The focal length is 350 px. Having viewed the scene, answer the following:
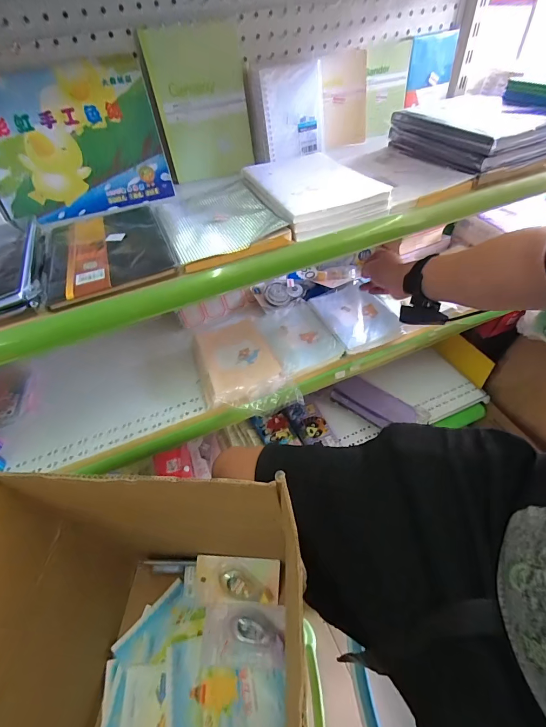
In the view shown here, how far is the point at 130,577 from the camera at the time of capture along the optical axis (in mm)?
649

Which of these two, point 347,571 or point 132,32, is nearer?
point 347,571

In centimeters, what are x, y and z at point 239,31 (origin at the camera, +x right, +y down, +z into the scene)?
(-5.4, -53.0, 55.3)

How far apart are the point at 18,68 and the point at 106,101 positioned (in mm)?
111

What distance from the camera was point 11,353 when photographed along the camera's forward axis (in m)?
0.37

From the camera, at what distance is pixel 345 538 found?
0.38 m

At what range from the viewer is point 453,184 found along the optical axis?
0.50 m

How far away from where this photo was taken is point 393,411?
90.6cm

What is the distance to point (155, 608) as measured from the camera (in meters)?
0.64

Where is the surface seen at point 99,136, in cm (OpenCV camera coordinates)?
(-26.8, -35.1, 53.5)

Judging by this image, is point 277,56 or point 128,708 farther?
point 277,56

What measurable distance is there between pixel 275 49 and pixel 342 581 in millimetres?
801

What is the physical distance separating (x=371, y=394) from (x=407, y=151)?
0.56m

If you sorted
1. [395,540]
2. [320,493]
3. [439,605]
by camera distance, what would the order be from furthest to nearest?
[320,493], [395,540], [439,605]

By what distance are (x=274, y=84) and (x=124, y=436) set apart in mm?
644

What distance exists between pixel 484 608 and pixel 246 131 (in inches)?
29.51

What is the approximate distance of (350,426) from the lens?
92.1 centimetres

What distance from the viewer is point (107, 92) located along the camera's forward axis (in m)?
0.51

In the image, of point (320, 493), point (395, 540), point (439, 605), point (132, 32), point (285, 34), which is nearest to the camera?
point (439, 605)

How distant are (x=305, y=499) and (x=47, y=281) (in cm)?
39.4

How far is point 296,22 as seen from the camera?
0.58 meters

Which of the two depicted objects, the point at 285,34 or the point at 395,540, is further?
the point at 285,34

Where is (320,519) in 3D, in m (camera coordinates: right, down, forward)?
(0.054, 0.177, 0.394)
